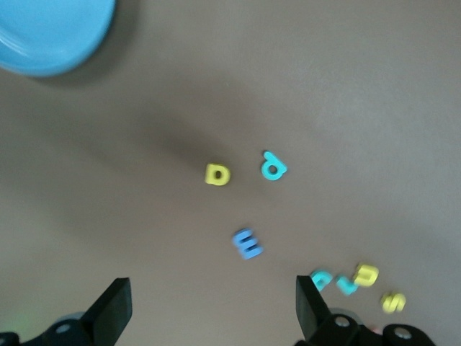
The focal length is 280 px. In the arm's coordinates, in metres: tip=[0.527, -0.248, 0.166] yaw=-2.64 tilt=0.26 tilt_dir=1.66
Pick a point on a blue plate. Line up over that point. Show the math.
Blue plate: at (48, 36)
Spot straight below the gripper: (239, 181)
Error right in the picture ≈ -0.201 m
Error up in the picture ≈ 0.162 m
Picture right, in the arm's axes = (cos(yaw), sin(yaw)) = (cos(-2.64), sin(-2.64)) = (-0.877, -0.481)
Picture up, in the arm's axes = (-sin(yaw), cos(yaw)) = (0.481, -0.877)
Move = error right * picture right + error up * picture up = -0.201 * (-0.877, -0.481) + 0.162 * (0.481, -0.877) = (0.254, -0.045) m
New position = tip + move = (0.527, -0.248) + (0.254, -0.045) = (0.781, -0.293) m
Length of the move = sqrt(0.254^2 + (-0.045)^2) = 0.258 m
Lined up already (within 0.02 m)? 0.258 >= 0.02, so no
